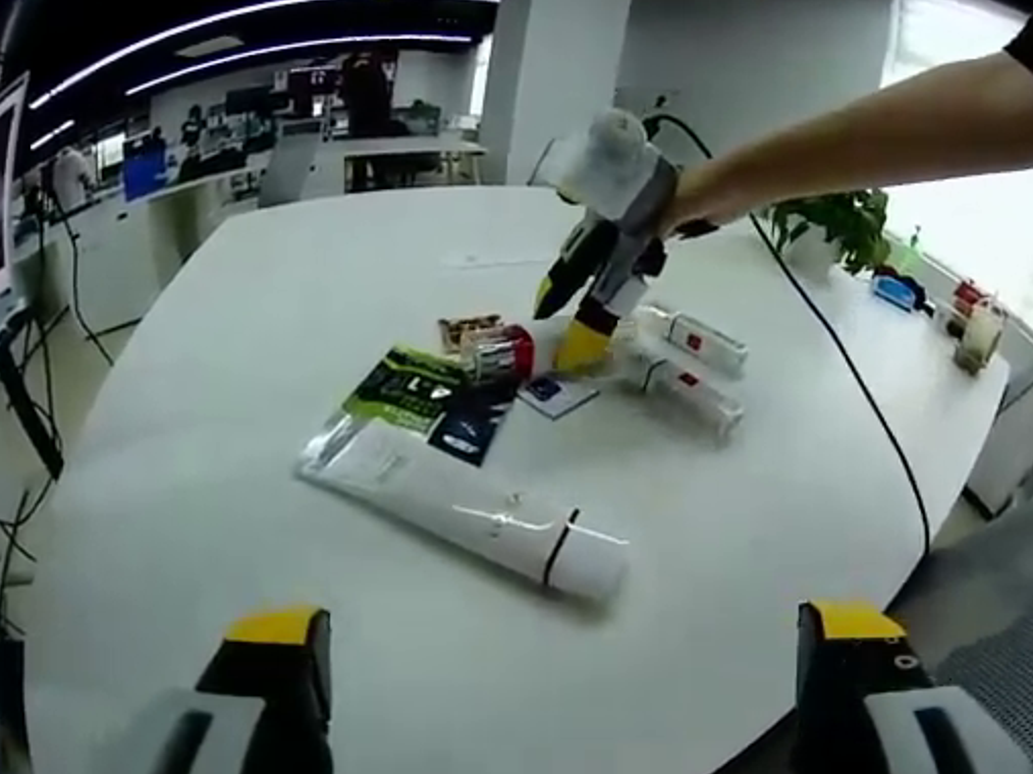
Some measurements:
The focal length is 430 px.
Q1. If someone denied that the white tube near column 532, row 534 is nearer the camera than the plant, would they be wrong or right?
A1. wrong

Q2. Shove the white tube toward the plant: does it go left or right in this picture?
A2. right

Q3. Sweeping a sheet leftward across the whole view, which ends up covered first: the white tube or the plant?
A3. the plant

